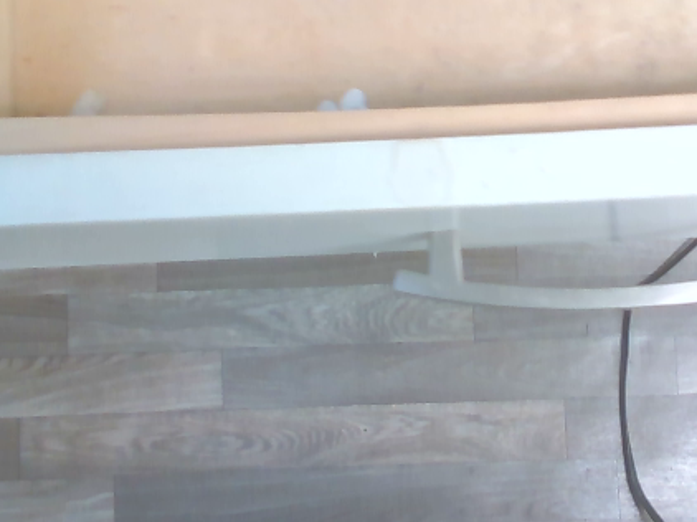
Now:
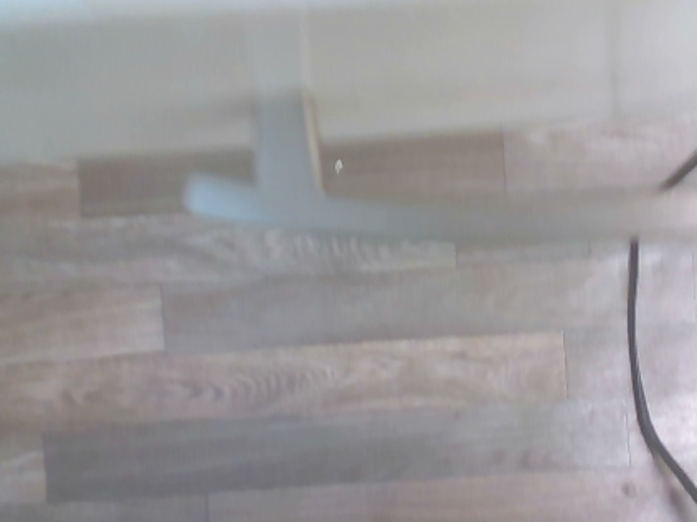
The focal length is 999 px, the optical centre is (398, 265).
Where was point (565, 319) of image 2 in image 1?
[566, 389]
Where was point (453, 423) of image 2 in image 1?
[468, 477]
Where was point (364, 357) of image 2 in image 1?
[393, 417]
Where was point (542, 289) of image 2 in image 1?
[547, 363]
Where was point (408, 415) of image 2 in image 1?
[429, 469]
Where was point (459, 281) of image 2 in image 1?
[476, 354]
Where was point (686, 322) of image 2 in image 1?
[668, 395]
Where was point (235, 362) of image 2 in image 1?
[282, 418]
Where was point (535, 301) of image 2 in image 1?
[541, 373]
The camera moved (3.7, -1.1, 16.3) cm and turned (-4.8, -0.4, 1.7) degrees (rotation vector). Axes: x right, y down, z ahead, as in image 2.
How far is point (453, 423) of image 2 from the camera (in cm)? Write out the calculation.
Same point in image 1: (468, 477)
Lens distortion: small
With the camera's turn undone = (468, 477) rotated by (4.8, 0.4, -1.7) degrees = (479, 389)
Disparity in y = 389 - 423 = -34 px
Pixels from centre = 389 - 265 = 124 px
Depth = (focal length × move down - pixels from centre × move ahead) / disparity = (999 × (-1.1) - 124 × 16.3) / (-34) = (-1098.9 - 2021.2) / (-34) = -3120.1 / (-34) = 91.8 cm
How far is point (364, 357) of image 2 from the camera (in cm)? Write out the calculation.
Same point in image 1: (393, 417)
Lens distortion: small
With the camera's turn undone = (393, 417) rotated by (4.8, 0.4, -1.7) degrees = (403, 332)
Disparity in x = 403 - 364 = 39 px
Pixels from centre = 403 - 398 = 5 px
Depth = (focal length × move right - pixels from centre × move ahead) / disparity = (999 × 3.7 - 5 × 16.3) / 39 = (3696.3 - 81.5) / 39 = 3614.8 / 39 = 92.7 cm
